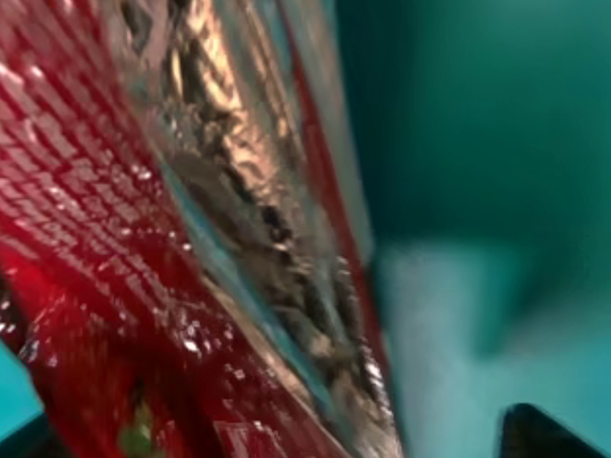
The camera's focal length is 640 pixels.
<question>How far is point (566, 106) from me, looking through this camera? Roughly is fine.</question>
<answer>Approximately 9 cm.</answer>
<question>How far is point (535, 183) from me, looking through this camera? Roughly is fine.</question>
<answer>Approximately 10 cm.</answer>
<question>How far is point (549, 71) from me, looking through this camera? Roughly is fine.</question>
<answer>Approximately 9 cm.</answer>
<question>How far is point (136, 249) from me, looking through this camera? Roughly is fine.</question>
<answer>Approximately 6 cm.</answer>
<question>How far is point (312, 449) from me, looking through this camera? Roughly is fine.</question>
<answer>Approximately 8 cm.</answer>
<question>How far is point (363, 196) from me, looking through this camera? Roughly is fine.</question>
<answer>Approximately 10 cm.</answer>
